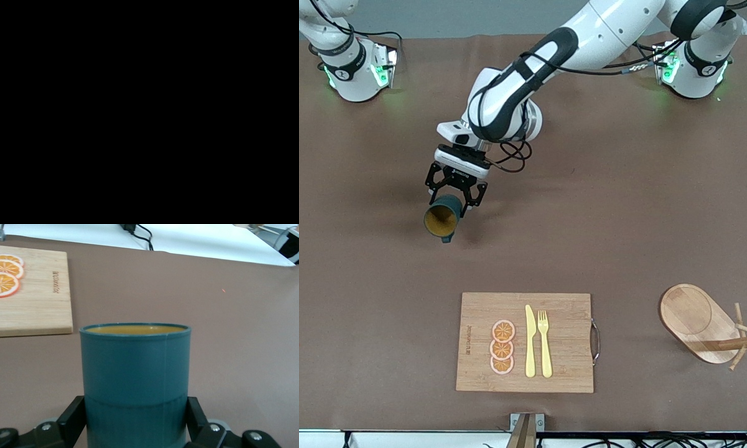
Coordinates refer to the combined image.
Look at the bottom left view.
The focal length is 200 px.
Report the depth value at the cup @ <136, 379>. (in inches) 4.5
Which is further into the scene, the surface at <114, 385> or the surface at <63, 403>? surface at <63, 403>
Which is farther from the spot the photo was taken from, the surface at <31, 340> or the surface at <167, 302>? surface at <167, 302>
